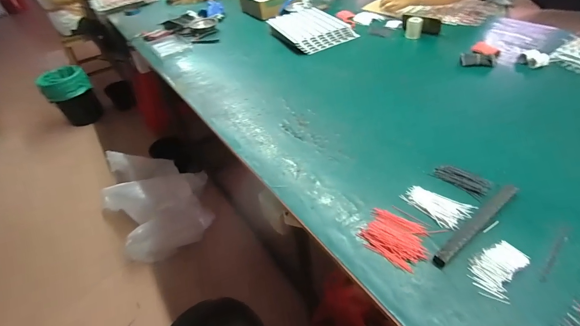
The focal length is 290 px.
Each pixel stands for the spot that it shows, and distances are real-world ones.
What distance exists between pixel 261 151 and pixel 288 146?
2.70 inches

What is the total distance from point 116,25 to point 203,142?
0.892 meters

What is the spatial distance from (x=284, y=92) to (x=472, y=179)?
0.590m

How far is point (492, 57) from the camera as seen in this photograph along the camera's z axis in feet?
3.073

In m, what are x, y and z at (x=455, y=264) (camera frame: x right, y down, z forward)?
(0.274, 0.169, 0.478)

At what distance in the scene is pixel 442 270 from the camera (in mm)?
472

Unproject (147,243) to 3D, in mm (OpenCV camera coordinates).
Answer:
(-670, 380, 1377)

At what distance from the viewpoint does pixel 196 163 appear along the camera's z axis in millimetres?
1692

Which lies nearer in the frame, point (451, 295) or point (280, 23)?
point (451, 295)

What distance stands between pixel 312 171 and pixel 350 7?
147.6cm

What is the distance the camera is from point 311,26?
1162mm

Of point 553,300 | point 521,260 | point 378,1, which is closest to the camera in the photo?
point 553,300

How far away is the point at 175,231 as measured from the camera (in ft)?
4.624

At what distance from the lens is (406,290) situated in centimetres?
45.5

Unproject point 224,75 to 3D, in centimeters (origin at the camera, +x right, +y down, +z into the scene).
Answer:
(-24.4, -32.8, 108.9)

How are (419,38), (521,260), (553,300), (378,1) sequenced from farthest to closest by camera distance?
(378,1)
(419,38)
(521,260)
(553,300)

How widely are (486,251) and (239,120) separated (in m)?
0.659

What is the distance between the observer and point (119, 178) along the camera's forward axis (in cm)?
170.7

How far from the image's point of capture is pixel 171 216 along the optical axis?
140.8 centimetres

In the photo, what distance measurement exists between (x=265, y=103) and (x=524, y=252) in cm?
71.7

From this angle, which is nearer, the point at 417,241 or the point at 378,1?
the point at 417,241

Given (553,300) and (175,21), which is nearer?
(553,300)

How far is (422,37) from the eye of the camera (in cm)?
113.0
